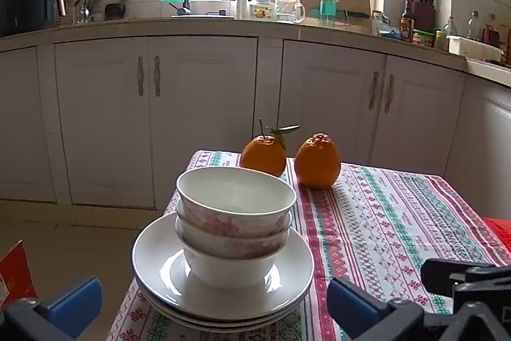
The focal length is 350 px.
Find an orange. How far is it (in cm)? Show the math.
Location: (317, 159)
Endpoints: (307, 140), (327, 188)
Apparent span = √((327 − 307)² + (188 − 140)²) = 52 px
True span ≈ 8.9 cm
Distance = focal length × true span ÷ apparent span = 350 × 8.9 ÷ 52 = 59.9 cm
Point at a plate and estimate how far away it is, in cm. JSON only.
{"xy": [163, 272], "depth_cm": 34.4}
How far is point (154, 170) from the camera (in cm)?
131.6
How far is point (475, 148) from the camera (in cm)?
101.2
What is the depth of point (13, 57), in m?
1.11
